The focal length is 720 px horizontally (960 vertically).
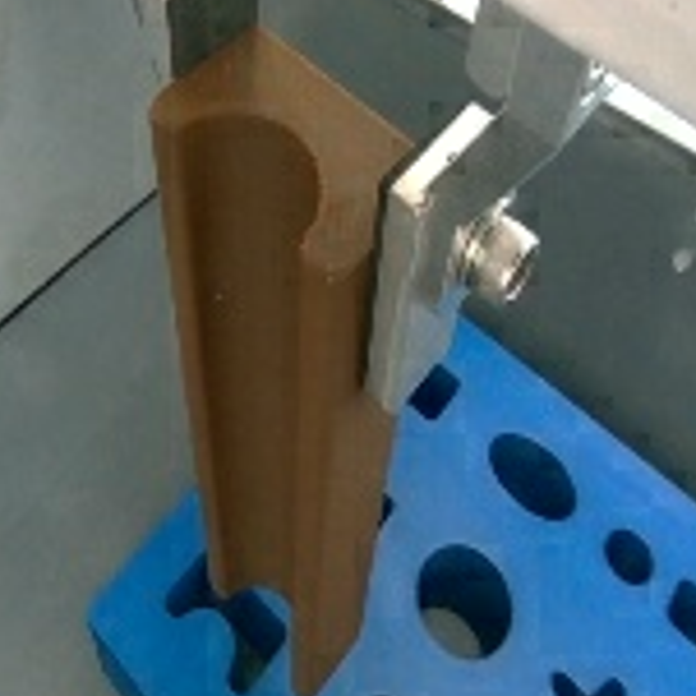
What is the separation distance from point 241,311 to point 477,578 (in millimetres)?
223

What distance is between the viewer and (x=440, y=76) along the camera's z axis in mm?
398

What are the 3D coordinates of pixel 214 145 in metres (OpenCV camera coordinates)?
(-0.026, -0.029, 0.137)

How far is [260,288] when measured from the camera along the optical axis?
0.522 ft

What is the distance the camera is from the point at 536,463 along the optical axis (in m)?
0.382

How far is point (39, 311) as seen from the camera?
45.0 centimetres

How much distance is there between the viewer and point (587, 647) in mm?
322

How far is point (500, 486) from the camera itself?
1.180 ft

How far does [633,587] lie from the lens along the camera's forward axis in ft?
1.115

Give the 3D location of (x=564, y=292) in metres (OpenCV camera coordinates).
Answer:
(0.115, -0.022, 0.402)

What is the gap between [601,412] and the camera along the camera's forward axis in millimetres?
409

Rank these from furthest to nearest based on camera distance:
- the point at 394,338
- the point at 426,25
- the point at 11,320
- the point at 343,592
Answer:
1. the point at 11,320
2. the point at 426,25
3. the point at 343,592
4. the point at 394,338

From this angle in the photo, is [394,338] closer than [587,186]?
Yes

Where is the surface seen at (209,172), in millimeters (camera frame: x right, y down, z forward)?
(-27, -26, 140)

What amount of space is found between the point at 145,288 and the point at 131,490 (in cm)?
11.9

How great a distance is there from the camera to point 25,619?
0.347 metres

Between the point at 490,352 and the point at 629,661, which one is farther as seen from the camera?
the point at 490,352

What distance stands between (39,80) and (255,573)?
352 millimetres

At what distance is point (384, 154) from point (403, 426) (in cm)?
25.2

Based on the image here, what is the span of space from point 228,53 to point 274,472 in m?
0.089

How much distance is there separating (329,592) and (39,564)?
9.61 inches

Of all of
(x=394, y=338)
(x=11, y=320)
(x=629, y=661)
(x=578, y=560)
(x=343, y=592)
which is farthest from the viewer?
(x=11, y=320)
